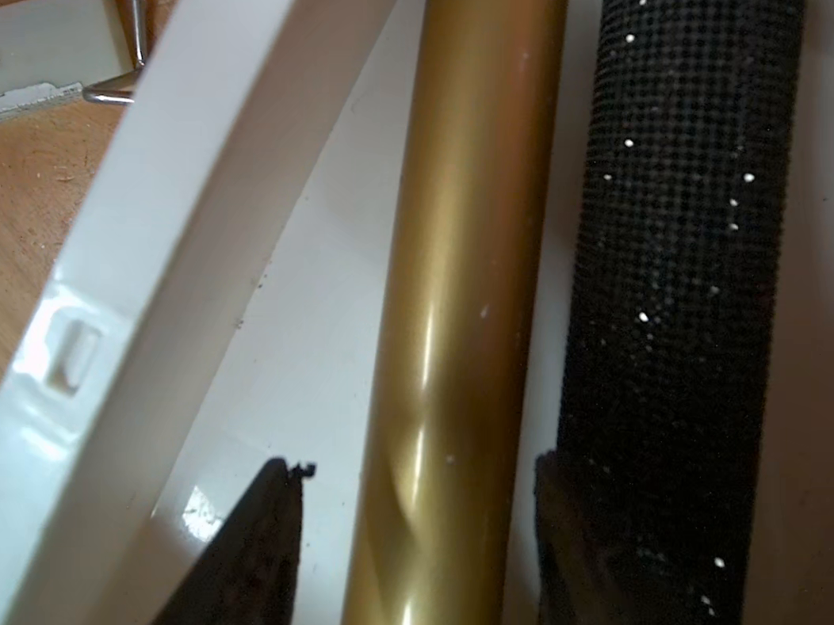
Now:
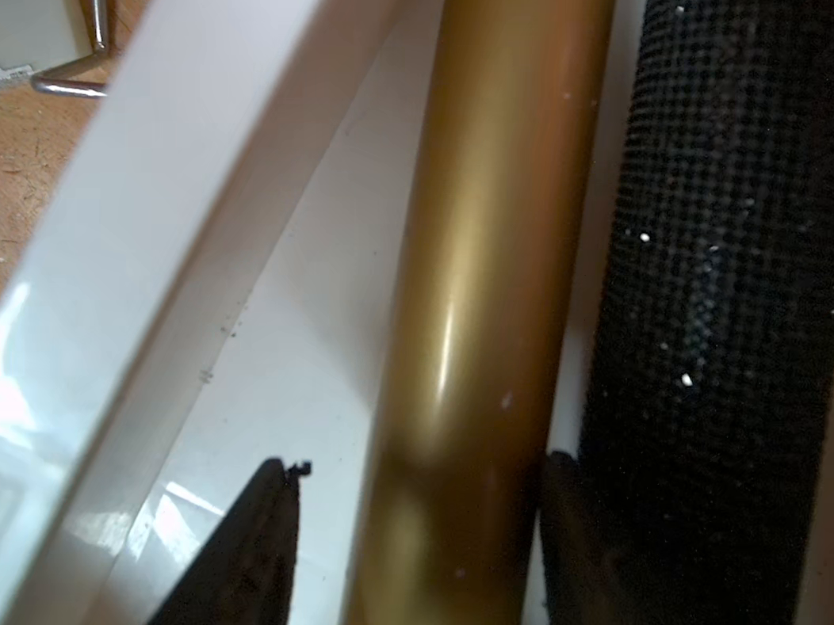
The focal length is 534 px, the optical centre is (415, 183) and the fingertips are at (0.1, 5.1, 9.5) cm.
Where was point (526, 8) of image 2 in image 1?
out of view
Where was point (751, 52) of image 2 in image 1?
[684, 12]
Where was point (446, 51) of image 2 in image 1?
[430, 32]
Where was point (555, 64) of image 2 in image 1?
[515, 31]
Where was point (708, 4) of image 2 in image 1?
out of view
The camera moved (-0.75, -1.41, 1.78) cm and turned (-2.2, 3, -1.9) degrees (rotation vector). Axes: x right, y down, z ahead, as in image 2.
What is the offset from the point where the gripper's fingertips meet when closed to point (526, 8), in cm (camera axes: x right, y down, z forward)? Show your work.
In image 1: out of view, so can't triangulate
Estimated depth: about 8.5 cm
Right of the camera: about 1.8 cm
Down from the camera: about -2.6 cm
Offset = (right, down, depth) - fingertips = (1.8, -2.6, 8.5) - (0.1, 5.1, 9.5) = (1.7, -7.7, -1.0) cm
Is that point where the fingertips would close? no
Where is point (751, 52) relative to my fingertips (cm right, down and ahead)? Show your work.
In image 1: (684, 12)
Lens distortion: small
Without the rotation = (684, 12) rotated by (2.2, -3, 1.9) degrees = (659, 2)
Shift in x = 659 - 751 = -92 px
Pixels from centre = 659 - 415 = 244 px
Depth = (focal length * move right - pixels from centre * move ahead) / shift = (534 * (-0.75) - 244 * 1.78) / (-92) = (-400.5 - 434.32) / (-92) = -834.82 / (-92) = 9.1 cm
Right of the camera = (x - centre x) * depth / focal length = (751 - 415) * 9.1 / 534 = 5.7 cm
Down from the camera = (y - centre y) * depth / focal length = (52 - 183) * 9.1 / 534 = -2.2 cm
Offset = (right, down, depth) - fingertips = (5.7, -2.2, 9.1) - (0.1, 5.1, 9.5) = (5.6, -7.3, -0.4) cm
Is that point where the fingertips would close? no
